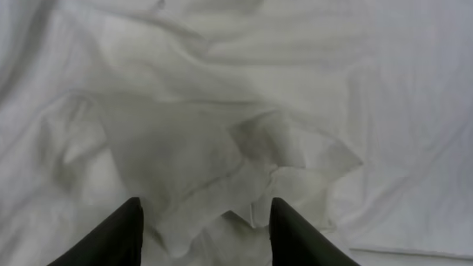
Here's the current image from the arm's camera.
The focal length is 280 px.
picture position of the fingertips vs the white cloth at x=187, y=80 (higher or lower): Lower.
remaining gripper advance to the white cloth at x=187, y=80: 2.6 inches.
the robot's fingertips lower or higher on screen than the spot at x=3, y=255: Higher.
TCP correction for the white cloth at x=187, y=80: 0.4 inches to the left / 0.9 inches up.
